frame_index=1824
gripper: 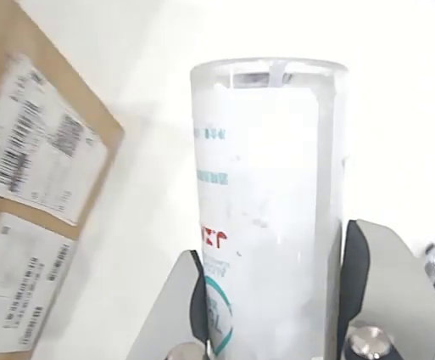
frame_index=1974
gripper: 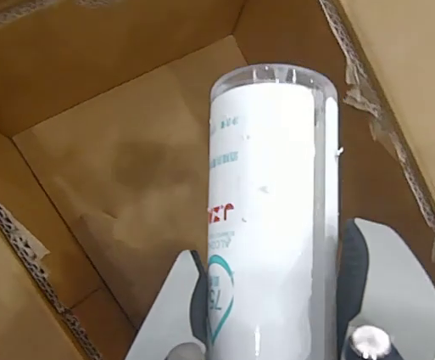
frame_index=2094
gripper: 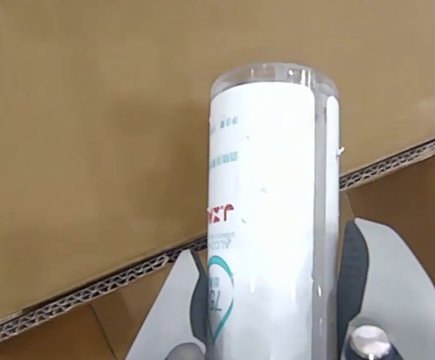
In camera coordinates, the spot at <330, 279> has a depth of 101 millimeters.
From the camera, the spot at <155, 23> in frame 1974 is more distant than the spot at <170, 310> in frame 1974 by 221 millimeters.
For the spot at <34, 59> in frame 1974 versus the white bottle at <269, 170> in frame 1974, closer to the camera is the white bottle at <269, 170> in frame 1974.
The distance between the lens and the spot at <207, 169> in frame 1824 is 107 millimeters.
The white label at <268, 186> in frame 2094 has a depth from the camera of 102 millimeters.
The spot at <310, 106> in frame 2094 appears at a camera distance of 107 millimeters.
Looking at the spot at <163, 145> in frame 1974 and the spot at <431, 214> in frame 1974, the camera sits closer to the spot at <431, 214> in frame 1974.
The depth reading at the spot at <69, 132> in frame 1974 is 383 millimeters.
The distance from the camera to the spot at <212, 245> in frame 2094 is 109 millimeters.
